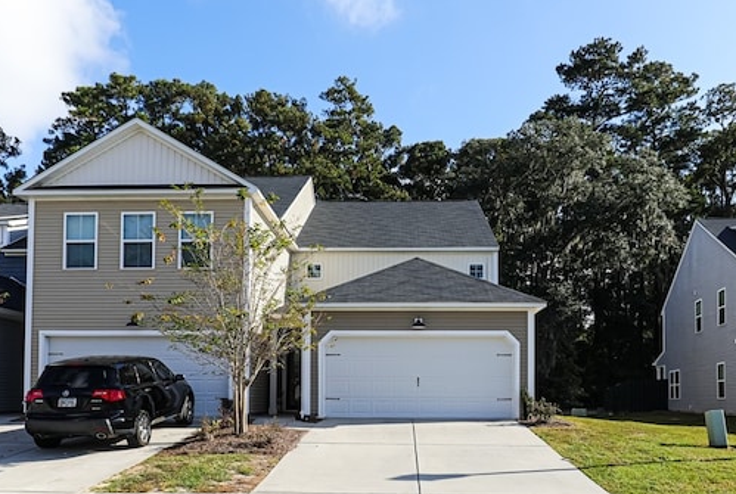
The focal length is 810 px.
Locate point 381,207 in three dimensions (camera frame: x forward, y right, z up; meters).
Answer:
(29.21, 0.48, 1.44)

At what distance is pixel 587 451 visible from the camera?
14.0 metres

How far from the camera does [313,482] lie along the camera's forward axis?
11.4 metres

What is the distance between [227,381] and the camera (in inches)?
771

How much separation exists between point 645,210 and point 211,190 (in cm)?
2237

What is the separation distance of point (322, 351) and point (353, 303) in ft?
4.68

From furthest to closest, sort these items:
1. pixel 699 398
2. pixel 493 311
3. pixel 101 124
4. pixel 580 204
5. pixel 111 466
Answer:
pixel 101 124
pixel 580 204
pixel 699 398
pixel 493 311
pixel 111 466

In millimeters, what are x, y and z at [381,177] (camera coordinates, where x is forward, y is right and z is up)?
(46135, 761, 3962)

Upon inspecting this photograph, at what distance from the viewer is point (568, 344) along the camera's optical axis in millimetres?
35183

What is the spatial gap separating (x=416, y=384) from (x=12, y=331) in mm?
11469

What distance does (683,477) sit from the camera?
11.5 metres

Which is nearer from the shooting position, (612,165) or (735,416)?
(735,416)

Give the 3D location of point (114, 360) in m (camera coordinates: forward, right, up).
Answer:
(14.60, -4.57, -2.05)

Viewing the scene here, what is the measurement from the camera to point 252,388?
2072 centimetres

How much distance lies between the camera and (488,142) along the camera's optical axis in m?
38.6

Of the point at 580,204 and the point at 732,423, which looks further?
the point at 580,204

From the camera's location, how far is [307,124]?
45.2 meters

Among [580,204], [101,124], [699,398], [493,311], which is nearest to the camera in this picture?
[493,311]

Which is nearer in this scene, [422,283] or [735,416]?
[422,283]

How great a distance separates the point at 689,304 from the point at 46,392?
25.0 meters

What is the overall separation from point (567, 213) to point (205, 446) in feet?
86.5

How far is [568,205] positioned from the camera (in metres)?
36.6

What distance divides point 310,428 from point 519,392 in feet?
16.9
